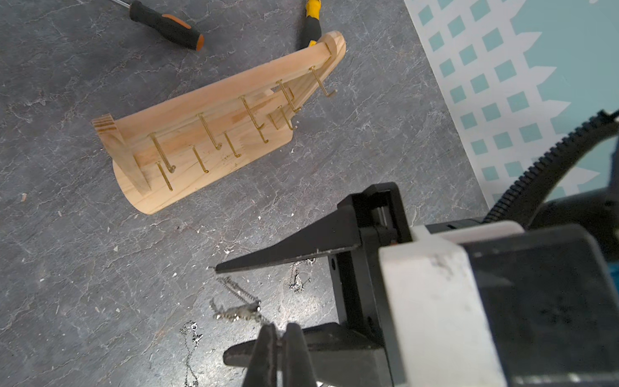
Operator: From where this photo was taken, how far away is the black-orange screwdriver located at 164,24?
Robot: Approx. 35.4 cm
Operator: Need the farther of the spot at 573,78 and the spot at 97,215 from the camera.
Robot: The spot at 573,78
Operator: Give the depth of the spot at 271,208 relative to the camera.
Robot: Approx. 41.8 cm
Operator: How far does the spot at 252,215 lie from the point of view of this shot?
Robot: Approx. 40.4 cm
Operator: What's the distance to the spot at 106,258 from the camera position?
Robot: Approx. 31.3 cm
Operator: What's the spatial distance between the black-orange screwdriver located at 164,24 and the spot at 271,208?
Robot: Approx. 27.9 cm
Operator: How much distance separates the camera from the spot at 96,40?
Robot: Approx. 33.5 cm
